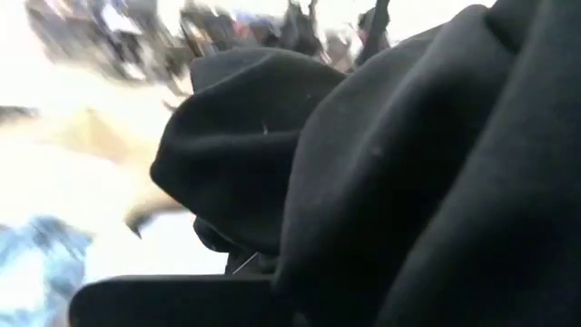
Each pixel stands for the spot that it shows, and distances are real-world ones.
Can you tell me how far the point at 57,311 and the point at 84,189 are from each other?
222 millimetres

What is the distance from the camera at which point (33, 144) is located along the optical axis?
0.536 m

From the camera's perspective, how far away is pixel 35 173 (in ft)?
1.828

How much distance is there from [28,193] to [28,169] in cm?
5.7

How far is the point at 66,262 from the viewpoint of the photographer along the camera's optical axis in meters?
0.473

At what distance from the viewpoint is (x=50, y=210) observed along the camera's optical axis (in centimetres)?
58.6

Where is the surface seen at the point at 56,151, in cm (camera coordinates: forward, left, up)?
(53.5, 43.4, 2.7)

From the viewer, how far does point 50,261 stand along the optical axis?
471 millimetres

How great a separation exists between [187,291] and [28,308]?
0.554m

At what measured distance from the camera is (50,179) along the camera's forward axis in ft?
1.832

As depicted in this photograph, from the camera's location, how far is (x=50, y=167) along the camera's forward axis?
549 millimetres

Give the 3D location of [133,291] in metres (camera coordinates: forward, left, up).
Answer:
(0.035, 0.019, -0.015)

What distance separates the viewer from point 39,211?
1.937 ft

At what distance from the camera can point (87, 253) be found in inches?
19.95

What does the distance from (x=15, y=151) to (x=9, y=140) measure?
0.071 ft

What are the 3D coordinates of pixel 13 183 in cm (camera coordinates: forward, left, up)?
(57.3, 55.0, -3.3)
